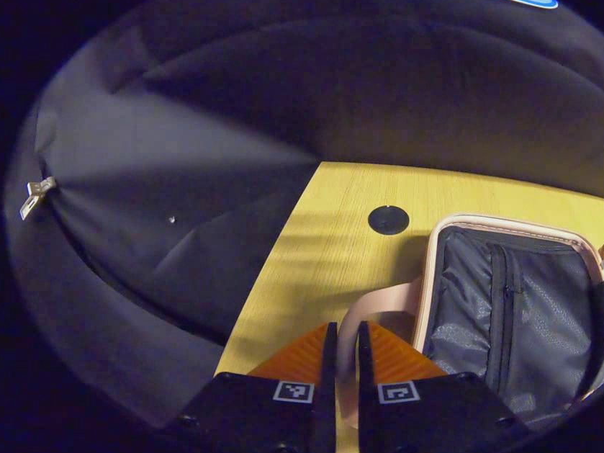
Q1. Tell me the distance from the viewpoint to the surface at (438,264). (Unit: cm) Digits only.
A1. 16.8

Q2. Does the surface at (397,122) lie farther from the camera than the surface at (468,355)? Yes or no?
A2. Yes

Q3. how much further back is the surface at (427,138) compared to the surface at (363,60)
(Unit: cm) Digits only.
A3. 7.9

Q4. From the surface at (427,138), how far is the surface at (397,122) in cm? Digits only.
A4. 5.0

